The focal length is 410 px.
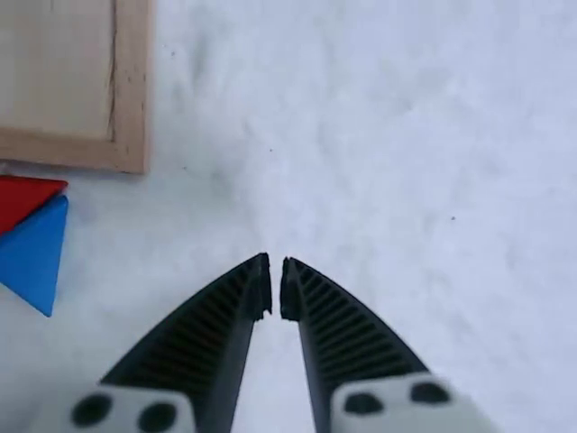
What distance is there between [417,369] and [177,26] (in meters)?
0.13

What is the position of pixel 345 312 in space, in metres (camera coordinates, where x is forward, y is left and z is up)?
(0.104, -0.012, -0.025)

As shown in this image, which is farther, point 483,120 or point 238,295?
point 483,120

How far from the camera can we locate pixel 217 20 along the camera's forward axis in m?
0.14

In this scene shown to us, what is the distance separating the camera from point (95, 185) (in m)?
0.15

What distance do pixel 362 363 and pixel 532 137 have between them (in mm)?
111

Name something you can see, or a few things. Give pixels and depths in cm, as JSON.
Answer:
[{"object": "tray", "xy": [131, 100], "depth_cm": 13.8}]

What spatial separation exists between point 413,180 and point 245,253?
0.226 ft

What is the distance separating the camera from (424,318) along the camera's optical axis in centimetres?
16.5

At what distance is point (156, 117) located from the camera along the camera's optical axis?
14.3 centimetres

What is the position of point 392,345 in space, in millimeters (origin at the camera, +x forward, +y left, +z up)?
(93, -22, -29)

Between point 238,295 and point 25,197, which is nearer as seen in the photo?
point 238,295

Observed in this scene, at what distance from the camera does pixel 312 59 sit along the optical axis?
0.14 metres

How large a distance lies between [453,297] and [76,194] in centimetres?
14.9

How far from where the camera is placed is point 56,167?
0.15 m

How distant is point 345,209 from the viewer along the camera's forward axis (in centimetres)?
15.3

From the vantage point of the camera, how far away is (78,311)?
160mm
